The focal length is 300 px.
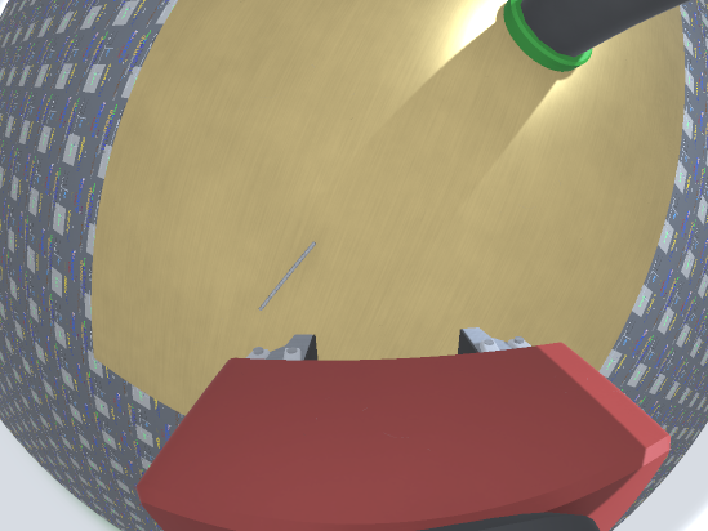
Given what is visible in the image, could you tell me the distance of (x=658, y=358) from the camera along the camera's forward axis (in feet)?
3.375

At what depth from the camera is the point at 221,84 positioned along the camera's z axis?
0.199 metres

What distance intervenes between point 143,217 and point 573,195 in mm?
387

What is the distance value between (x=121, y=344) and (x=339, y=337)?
10.04 inches

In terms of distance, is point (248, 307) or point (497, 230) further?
point (248, 307)

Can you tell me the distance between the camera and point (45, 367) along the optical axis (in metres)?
1.224

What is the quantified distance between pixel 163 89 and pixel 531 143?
32.5 cm

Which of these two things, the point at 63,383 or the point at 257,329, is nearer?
the point at 257,329

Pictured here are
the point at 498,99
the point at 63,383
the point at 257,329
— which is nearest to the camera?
the point at 498,99

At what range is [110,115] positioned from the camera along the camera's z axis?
0.875m

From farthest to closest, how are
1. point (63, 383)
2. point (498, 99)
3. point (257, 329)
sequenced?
1. point (63, 383)
2. point (257, 329)
3. point (498, 99)

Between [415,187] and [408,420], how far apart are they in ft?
0.620

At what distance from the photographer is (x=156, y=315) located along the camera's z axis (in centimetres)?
24.6

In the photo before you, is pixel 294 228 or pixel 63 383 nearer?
pixel 294 228

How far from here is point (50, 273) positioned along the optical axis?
1052mm

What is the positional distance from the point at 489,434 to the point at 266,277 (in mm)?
213

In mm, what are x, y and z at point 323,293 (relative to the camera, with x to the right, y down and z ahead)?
(-25, 22, 233)

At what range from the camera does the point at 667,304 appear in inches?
37.64

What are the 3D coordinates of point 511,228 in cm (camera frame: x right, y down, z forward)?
(12.7, -3.1, 21.6)

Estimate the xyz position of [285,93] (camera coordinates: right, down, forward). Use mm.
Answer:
(-54, -133, 200)

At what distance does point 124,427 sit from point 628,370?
2.961m

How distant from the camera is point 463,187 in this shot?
0.211 m

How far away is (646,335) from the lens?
39.31 inches
